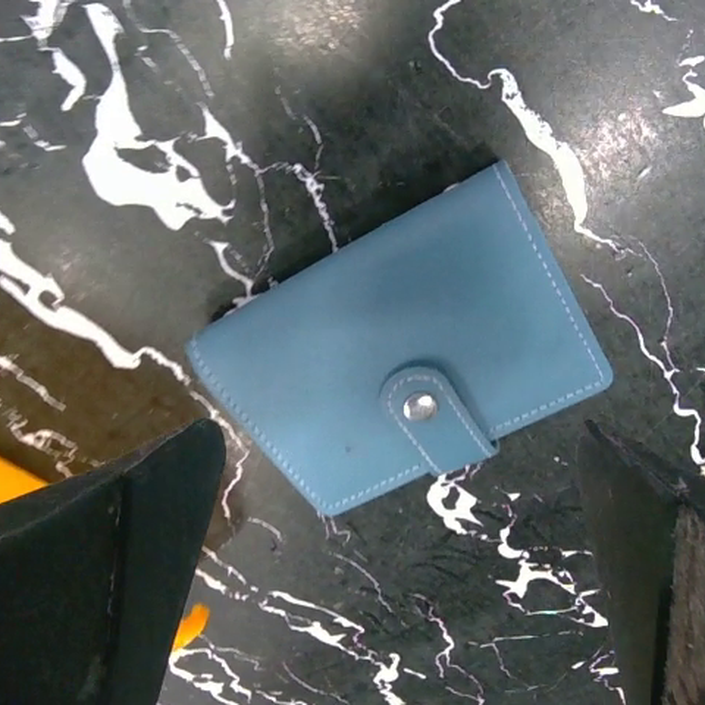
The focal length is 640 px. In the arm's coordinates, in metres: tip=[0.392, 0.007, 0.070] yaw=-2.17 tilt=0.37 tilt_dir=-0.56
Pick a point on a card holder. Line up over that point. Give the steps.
Card holder: pixel (416, 345)
Going straight down, the gripper lands at: (401, 362)
Gap right in the image ≈ 0.004 m
Gap up in the image ≈ 0.004 m
Image right, in the arm's axes = (cos(yaw), sin(yaw)) = (cos(-2.17), sin(-2.17)) = (-0.564, -0.826)
Image up, in the arm's axes = (-sin(yaw), cos(yaw)) = (0.826, -0.564)
Move = gap right × image right + gap up × image up = 0.004 × (-0.564, -0.826) + 0.004 × (0.826, -0.564) = (0.001, -0.006) m
Target = tip + move = (0.392, 0.007) + (0.001, -0.006) = (0.393, 0.001) m
Length of the move = √(0.001² + (-0.006)²) = 0.006 m
Lined up to begin with (within 0.02 m)? 0.006 < 0.02, so yes
